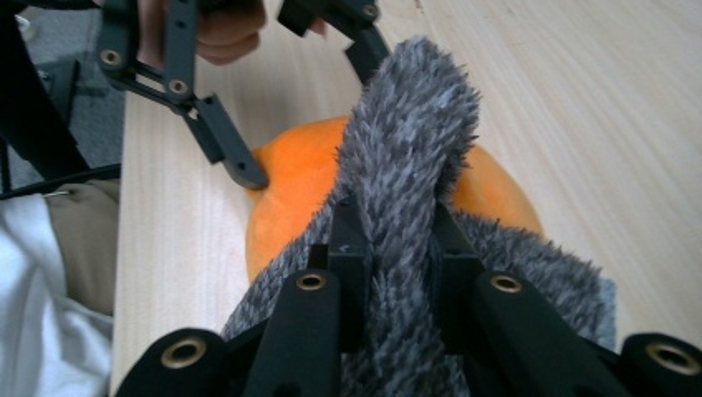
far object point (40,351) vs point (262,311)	Point (40,351).
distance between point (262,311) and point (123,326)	16 centimeters.
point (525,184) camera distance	24 centimeters.
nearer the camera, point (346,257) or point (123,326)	Point (346,257).
